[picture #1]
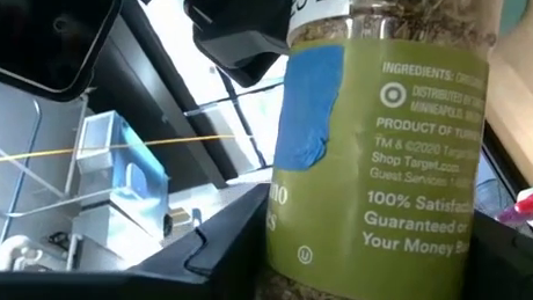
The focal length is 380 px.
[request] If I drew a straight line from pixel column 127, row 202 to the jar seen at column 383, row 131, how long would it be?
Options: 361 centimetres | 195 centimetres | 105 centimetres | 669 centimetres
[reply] 361 centimetres
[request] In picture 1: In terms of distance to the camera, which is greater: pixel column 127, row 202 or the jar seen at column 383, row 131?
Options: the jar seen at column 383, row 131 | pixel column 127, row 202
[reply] pixel column 127, row 202
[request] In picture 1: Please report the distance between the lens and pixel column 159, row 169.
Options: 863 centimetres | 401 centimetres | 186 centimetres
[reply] 401 centimetres
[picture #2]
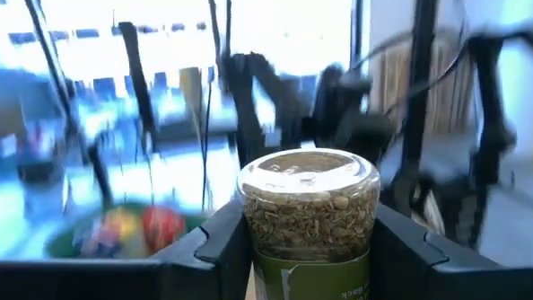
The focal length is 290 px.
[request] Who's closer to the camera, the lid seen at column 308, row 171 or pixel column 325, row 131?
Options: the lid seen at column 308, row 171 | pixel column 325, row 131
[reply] the lid seen at column 308, row 171
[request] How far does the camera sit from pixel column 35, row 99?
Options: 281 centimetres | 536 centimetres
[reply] 281 centimetres
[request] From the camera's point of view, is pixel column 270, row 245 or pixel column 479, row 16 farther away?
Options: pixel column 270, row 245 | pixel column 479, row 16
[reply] pixel column 479, row 16
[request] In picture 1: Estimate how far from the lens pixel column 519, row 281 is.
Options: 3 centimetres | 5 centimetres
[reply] 5 centimetres
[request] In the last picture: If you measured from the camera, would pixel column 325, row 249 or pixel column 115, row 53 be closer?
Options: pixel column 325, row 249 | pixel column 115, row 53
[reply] pixel column 325, row 249
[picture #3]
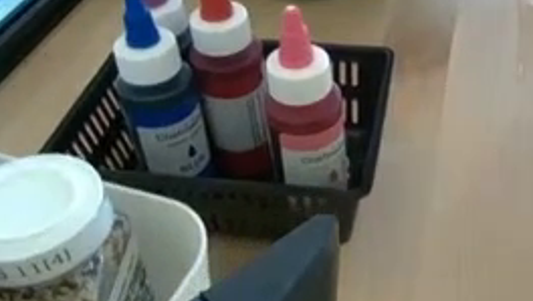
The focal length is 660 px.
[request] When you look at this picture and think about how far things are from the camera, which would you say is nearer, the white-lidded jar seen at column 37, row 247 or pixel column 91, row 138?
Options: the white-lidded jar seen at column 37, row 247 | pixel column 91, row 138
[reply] the white-lidded jar seen at column 37, row 247
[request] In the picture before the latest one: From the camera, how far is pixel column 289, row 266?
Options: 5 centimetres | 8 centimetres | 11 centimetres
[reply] 8 centimetres
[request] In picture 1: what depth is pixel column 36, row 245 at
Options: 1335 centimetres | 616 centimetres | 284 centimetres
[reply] 284 centimetres
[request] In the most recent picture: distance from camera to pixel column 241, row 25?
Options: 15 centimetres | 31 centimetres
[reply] 31 centimetres
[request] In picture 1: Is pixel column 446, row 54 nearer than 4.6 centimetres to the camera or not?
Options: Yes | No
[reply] No
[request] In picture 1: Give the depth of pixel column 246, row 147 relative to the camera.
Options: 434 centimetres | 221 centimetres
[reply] 434 centimetres
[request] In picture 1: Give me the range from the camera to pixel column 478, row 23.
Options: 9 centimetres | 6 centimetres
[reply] 6 centimetres
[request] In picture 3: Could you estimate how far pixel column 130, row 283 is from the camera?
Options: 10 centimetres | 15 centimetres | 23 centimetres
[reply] 23 centimetres
